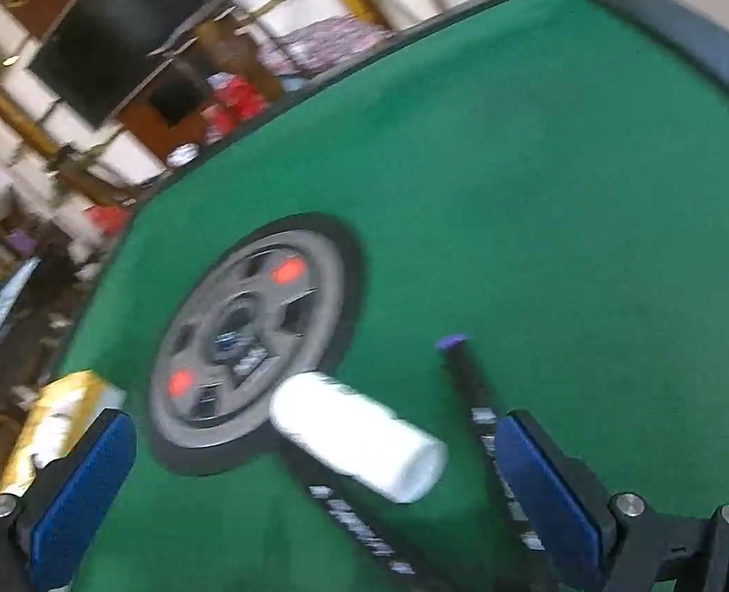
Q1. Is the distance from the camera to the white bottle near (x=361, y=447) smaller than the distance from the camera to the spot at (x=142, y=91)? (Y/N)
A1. Y

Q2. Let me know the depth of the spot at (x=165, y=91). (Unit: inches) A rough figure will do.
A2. Somewhere near 80 inches.

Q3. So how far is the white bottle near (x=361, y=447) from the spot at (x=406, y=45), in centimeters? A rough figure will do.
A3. It comes to 51 centimeters.

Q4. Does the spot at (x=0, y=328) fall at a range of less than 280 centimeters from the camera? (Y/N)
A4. Y

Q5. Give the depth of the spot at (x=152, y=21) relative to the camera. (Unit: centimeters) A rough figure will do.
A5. 164 centimeters, roughly.

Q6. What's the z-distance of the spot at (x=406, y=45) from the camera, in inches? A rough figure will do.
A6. It's 19 inches away.

